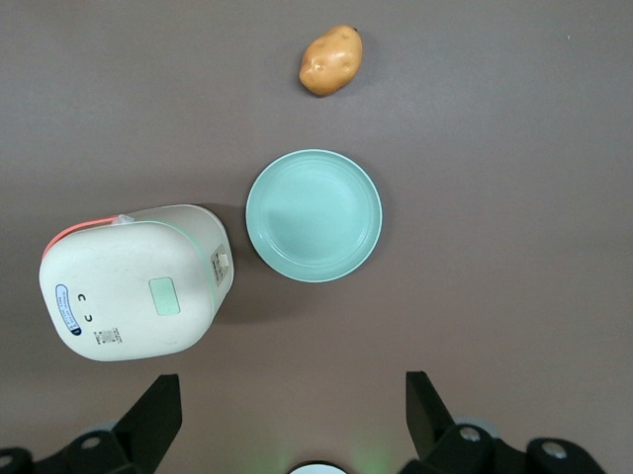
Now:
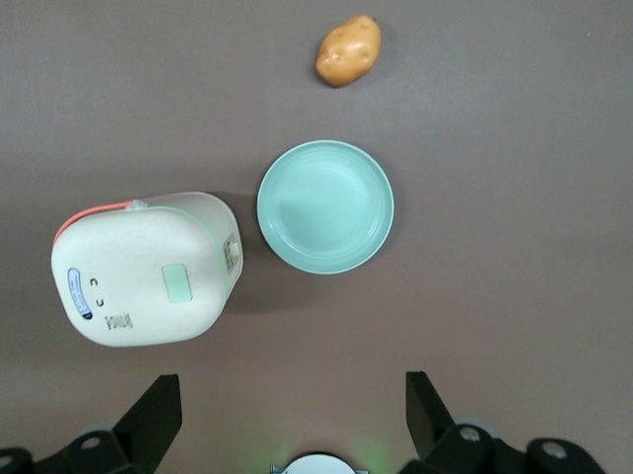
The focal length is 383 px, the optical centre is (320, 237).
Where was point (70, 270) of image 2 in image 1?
[58, 286]
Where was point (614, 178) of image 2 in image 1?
[601, 178]
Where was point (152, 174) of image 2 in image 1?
[141, 187]
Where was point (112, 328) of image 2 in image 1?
[101, 343]
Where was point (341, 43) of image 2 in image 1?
[323, 54]
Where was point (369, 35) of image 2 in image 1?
[350, 44]
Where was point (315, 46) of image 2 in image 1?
[297, 57]
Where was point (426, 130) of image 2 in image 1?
[412, 136]
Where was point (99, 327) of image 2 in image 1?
[88, 342]
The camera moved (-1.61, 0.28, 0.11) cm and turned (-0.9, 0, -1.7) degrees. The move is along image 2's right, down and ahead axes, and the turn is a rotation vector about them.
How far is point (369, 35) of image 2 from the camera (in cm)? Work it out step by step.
Match in image 1: (350, 44)
Lens distortion: small
Corrected for the turn = (350, 44) rotated by (0.9, 0, 1.7) degrees = (356, 37)
Disparity in x = 356 - 369 = -13 px
Pixels from centre = 356 - 320 = 36 px
Depth = (focal length * move right - pixels from centre * move ahead) / disparity = (383 * (-1.61) - 36 * 0.11) / (-13) = (-616.63 - 3.96) / (-13) = -620.59 / (-13) = 47.7 cm
